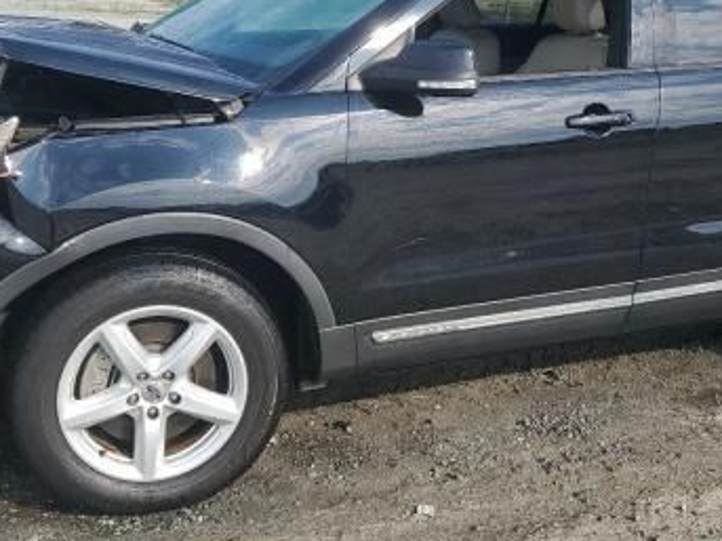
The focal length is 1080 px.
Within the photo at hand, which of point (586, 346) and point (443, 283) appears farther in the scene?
point (586, 346)

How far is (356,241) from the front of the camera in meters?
3.46

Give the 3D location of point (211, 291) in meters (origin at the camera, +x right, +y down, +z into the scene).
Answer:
(-0.45, 0.06, 3.27)

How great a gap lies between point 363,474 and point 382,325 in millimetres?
525

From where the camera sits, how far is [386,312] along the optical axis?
3587mm

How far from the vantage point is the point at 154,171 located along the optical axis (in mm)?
3136

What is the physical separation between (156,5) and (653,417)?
890 inches

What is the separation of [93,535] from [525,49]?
2.54 metres

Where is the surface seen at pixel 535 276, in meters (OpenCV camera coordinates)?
(0.62, 0.02, 3.80)

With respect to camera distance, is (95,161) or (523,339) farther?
(523,339)

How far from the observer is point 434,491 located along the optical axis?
362cm

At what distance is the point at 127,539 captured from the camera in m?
3.29

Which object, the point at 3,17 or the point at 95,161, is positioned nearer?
the point at 95,161

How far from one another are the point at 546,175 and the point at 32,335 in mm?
1751

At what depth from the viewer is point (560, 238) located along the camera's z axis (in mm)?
3812

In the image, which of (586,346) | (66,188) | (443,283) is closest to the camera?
(66,188)

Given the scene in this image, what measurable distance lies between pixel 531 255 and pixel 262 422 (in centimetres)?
109

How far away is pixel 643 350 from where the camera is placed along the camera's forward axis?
16.1 feet

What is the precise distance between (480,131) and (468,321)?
0.66 m

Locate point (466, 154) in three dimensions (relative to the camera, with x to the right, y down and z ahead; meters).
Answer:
(0.35, -0.38, 3.55)

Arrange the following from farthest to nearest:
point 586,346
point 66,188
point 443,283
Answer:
point 586,346 > point 443,283 > point 66,188

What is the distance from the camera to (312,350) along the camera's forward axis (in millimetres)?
3587

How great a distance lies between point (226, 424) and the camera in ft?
11.2
